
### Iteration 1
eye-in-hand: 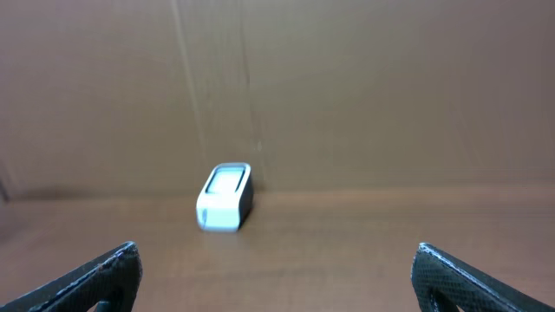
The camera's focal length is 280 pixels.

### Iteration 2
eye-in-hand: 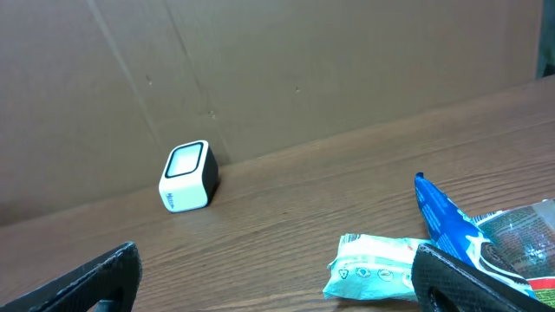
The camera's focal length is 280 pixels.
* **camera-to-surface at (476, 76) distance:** 568mm.
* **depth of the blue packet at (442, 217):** 247mm.
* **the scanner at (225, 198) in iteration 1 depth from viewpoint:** 530mm.
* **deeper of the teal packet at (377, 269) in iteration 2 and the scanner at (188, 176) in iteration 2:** The scanner.
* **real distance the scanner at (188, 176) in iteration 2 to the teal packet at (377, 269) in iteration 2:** 365mm.
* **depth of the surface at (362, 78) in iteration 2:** 576mm.
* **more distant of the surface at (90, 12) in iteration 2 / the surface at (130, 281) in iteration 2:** The surface at (90, 12) in iteration 2.
